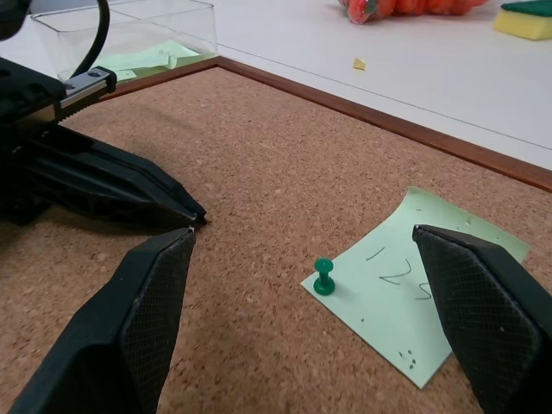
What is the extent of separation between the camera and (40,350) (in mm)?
110

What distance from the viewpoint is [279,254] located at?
141mm

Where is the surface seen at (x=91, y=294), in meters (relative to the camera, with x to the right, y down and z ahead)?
(-0.068, 0.033, 0.126)

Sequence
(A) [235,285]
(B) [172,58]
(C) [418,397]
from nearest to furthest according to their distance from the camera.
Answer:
(C) [418,397], (A) [235,285], (B) [172,58]

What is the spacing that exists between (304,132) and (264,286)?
0.125 metres

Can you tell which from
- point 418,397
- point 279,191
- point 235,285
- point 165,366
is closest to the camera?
point 165,366

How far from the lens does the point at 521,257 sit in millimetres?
137

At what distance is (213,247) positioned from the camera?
0.144m

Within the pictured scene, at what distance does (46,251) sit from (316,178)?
13.1cm

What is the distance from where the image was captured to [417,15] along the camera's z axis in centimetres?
52.3

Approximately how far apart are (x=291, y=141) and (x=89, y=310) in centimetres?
17.0

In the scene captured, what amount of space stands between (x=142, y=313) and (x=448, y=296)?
0.237 feet

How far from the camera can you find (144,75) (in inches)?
12.64

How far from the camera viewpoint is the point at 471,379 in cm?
7.3

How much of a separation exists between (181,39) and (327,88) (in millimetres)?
170

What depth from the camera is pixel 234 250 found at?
0.143 m

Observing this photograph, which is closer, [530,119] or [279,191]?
[279,191]

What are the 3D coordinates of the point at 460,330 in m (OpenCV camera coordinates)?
(0.044, 0.029, 0.078)

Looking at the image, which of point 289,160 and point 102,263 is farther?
point 289,160

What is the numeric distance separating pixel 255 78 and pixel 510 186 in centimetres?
21.3

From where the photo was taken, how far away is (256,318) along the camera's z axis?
0.118 metres

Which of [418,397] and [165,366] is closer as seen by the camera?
[165,366]

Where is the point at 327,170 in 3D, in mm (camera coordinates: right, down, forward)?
(31, -20, 188)
